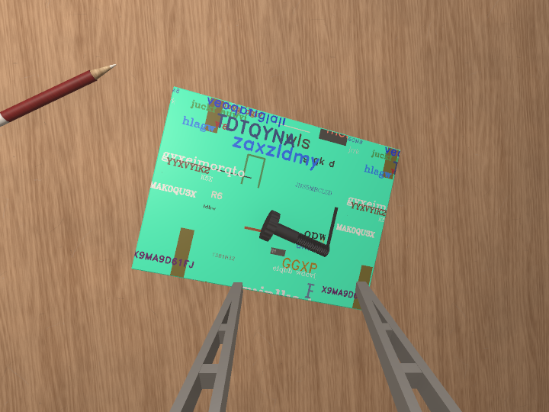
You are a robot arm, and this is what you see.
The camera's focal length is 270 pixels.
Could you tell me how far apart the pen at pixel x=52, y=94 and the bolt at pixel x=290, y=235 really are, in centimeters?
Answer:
21.3
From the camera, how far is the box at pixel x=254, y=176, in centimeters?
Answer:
22.3
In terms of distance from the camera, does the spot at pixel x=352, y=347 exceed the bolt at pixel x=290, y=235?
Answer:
Yes
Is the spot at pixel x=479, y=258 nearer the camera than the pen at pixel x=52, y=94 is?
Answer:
No
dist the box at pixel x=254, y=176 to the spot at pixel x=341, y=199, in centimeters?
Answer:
7.6
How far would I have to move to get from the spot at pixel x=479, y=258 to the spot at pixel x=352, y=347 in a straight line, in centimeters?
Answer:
15.8
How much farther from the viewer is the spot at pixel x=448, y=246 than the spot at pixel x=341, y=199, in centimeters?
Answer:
4.0
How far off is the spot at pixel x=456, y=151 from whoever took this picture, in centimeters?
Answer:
27.2
